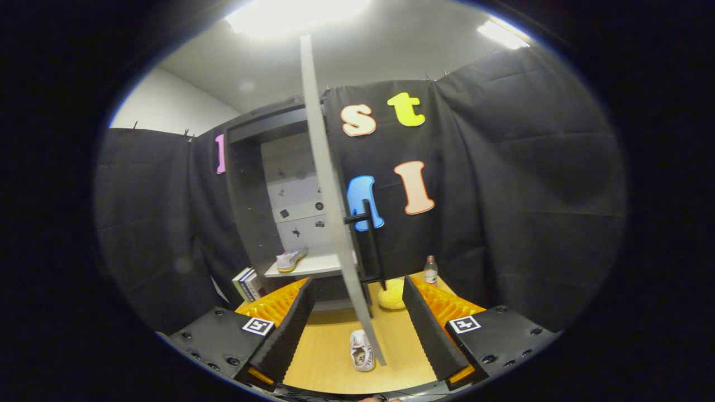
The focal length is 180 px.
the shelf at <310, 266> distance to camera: 0.586 meters
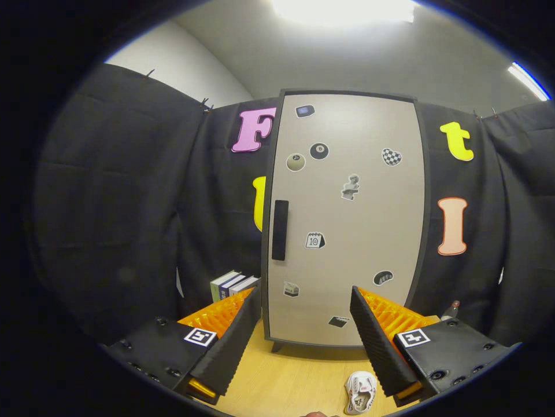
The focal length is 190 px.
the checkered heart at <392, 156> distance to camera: 0.352 meters
